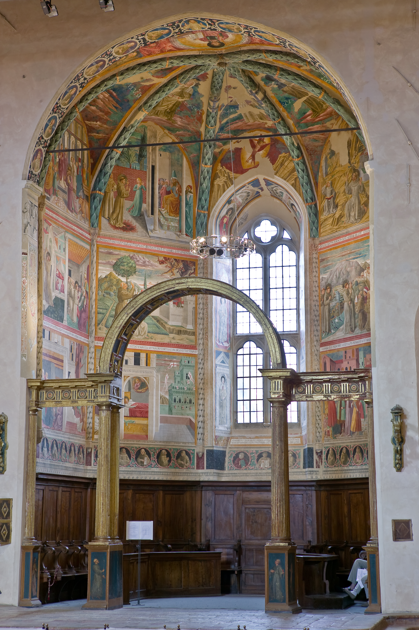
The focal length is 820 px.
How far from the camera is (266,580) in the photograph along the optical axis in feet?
51.5

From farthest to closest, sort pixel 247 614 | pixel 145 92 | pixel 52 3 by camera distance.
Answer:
pixel 145 92 > pixel 52 3 > pixel 247 614

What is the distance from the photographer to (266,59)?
19.5 metres

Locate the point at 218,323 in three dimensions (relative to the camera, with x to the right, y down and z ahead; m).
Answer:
(0.25, 0.24, 23.34)

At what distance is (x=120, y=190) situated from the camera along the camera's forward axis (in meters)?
23.1

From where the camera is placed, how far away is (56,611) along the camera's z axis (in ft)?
49.9

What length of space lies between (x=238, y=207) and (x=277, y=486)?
1054 cm

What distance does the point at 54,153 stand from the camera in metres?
20.7

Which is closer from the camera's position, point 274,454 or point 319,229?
point 274,454

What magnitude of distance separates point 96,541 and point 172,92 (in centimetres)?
1198

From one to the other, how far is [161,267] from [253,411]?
15.7ft

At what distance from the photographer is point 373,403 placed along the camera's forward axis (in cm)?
1575

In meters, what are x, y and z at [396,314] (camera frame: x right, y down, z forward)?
(3.58, -0.01, 15.73)

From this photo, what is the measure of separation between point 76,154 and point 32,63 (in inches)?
169

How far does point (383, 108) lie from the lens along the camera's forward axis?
16.5 metres

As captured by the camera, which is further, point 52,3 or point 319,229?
point 319,229

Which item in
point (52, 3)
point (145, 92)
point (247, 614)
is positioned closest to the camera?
point (247, 614)

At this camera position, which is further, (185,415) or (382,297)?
(185,415)

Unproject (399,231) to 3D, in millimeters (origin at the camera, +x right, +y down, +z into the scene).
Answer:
(3695, -1632, 16000)

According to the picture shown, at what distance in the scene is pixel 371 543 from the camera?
1545cm

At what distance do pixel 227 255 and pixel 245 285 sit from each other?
181cm

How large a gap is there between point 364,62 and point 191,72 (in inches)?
218

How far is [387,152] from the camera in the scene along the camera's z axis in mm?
16297
